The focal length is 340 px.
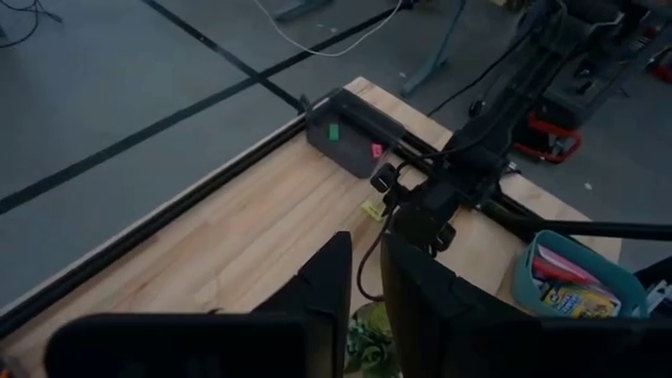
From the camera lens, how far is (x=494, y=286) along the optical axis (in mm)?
646

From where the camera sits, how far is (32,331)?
46.4 cm

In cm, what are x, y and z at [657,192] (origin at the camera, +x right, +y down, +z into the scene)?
(215.8, 0.4, 227.3)

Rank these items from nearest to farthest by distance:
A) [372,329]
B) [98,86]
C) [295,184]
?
[372,329], [295,184], [98,86]

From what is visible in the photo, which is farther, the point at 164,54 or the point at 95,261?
the point at 164,54

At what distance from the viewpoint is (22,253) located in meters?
1.27

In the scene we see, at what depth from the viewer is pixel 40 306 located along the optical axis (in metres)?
0.48

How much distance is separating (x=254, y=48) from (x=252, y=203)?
208.3 centimetres

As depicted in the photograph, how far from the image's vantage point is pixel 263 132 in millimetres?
1918

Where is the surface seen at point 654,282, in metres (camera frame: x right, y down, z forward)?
(0.567, 0.163, 0.603)

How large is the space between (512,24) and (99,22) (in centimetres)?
372.4

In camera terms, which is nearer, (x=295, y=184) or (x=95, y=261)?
(x=95, y=261)

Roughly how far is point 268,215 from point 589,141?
276.1 cm

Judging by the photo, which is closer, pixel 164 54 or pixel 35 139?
pixel 35 139

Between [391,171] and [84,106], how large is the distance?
6.187ft

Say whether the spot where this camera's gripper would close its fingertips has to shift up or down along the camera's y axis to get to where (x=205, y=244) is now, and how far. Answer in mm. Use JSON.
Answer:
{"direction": "down", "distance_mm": 71}

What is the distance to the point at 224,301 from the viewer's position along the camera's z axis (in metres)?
0.54

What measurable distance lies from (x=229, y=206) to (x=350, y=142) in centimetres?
31.4

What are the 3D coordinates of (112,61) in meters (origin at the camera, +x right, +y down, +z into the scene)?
(-1.356, -0.787, 2.026)

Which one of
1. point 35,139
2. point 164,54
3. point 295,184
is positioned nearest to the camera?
point 295,184

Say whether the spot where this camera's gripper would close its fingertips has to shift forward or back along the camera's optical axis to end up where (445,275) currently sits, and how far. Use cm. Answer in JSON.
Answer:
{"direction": "back", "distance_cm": 3.4}

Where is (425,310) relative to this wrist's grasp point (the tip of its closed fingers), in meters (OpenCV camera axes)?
(0.007, 0.004, -0.043)

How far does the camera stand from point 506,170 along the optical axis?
827 mm

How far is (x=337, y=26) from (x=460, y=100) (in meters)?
1.20

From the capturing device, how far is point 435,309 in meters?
0.06

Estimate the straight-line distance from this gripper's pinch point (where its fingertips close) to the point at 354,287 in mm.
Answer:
505

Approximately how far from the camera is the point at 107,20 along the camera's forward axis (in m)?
2.27
